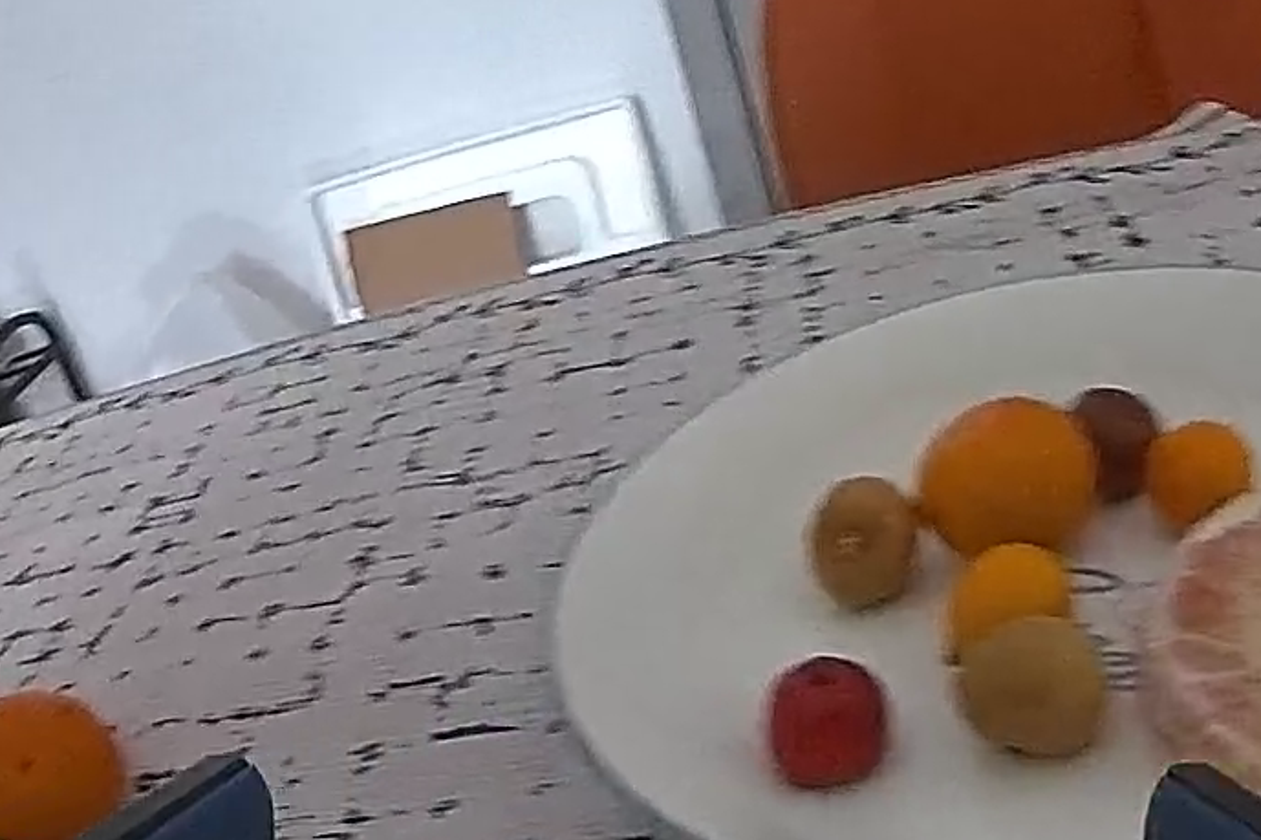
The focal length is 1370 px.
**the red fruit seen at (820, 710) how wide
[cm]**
Around 2.2 centimeters

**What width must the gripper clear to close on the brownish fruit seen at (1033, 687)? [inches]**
Around 1.1 inches

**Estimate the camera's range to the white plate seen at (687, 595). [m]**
Around 0.292 meters

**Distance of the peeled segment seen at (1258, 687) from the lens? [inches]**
Around 8.7 inches

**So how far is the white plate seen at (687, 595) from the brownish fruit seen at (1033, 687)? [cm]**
Around 8.3 centimeters

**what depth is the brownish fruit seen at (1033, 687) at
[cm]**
Around 23.7 centimeters

